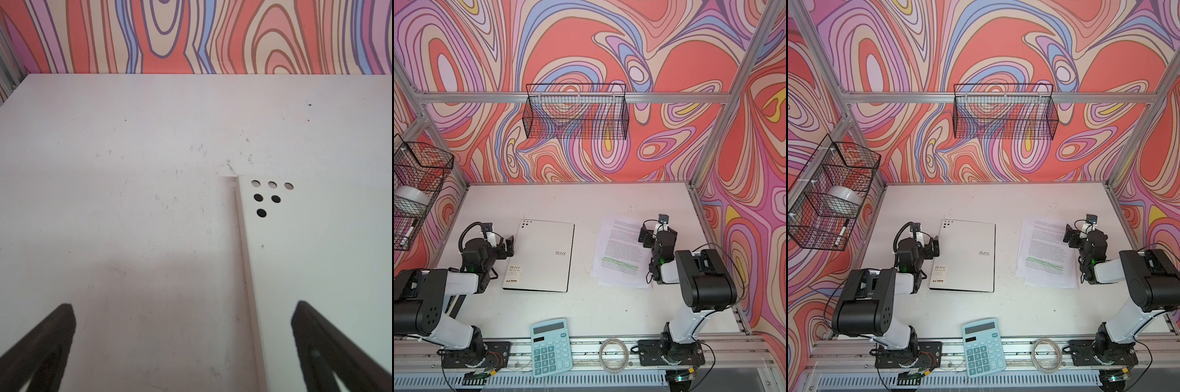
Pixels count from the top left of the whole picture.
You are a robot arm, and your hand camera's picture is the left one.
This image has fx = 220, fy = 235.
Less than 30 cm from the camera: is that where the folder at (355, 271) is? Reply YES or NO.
YES
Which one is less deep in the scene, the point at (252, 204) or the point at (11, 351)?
point at (11, 351)
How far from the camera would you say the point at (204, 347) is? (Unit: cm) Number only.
14.3
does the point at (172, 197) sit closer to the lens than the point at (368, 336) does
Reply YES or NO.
NO
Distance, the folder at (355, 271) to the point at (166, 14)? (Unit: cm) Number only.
39.7
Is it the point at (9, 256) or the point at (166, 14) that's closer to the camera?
point at (9, 256)
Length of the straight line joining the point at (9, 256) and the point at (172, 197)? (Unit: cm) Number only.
14.3
